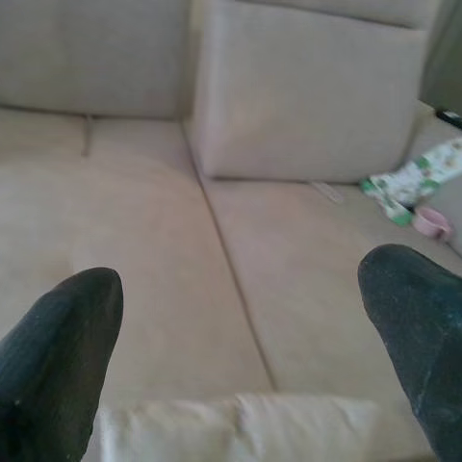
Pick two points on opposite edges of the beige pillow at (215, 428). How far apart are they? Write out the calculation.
Actual size ≈ 26.3 cm
Opposite edges: (100, 428), (372, 428)
Apparent size = 372 - 100 = 272 px
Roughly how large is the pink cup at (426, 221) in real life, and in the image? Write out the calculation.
Actual size ≈ 9.3 cm
Opposite edges: (414, 215), (451, 233)
Apparent size = sqrt((451 - 414)^2 + (233 - 215)^2) = 41 px
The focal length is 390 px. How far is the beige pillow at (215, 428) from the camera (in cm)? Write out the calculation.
Distance = focal length * actual size / apparent size = 390 * 26.3 / 272 = 37.7 cm
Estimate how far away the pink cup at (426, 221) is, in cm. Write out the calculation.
Distance = focal length * actual size / apparent size = 390 * 9.3 / 41 = 88.5 cm
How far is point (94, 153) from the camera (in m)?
0.960
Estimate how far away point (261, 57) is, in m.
0.879
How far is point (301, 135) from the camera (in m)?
0.958
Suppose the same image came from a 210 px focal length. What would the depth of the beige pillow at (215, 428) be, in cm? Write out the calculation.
Distance = focal length * actual size / apparent size = 210 * 26.3 / 272 = 20.3 cm
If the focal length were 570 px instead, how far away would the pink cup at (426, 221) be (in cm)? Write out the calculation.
Distance = focal length * actual size / apparent size = 570 * 9.3 / 41 = 129.3 cm
